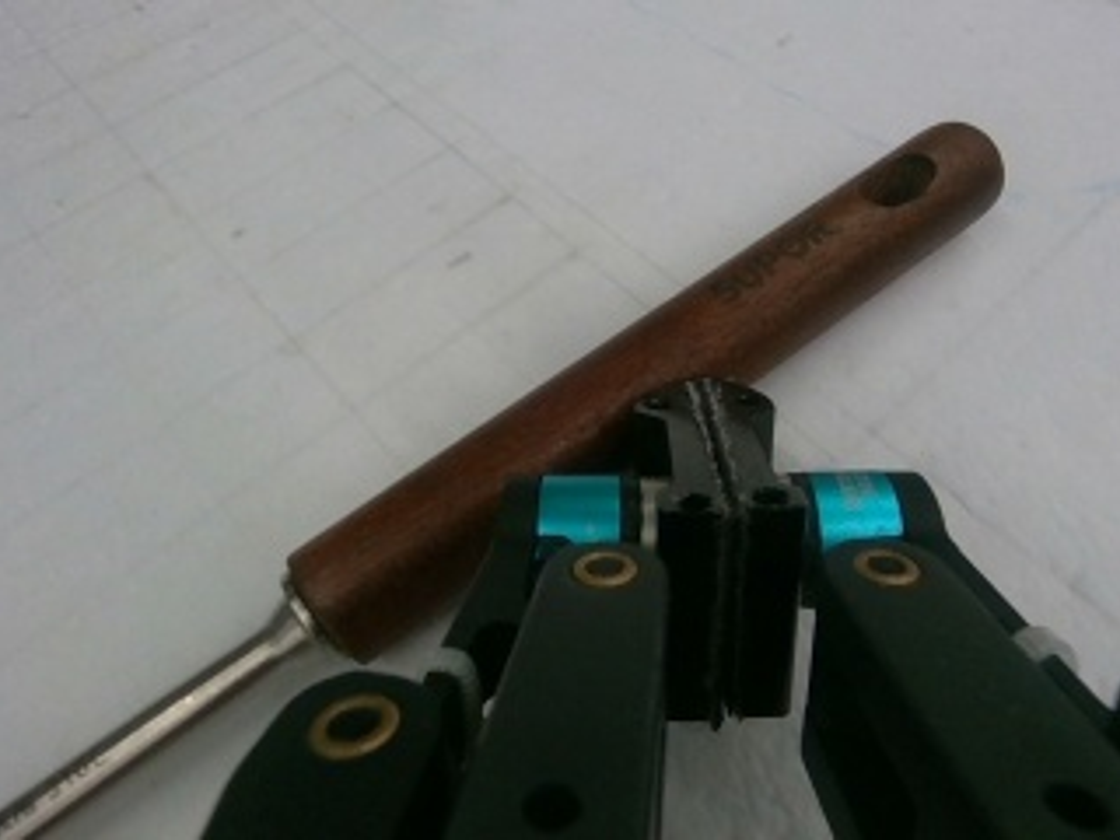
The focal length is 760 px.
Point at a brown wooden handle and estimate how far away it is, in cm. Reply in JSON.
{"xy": [379, 568], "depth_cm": 10.0}
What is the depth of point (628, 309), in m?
0.130
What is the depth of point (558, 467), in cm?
9.4
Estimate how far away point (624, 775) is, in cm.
4.6
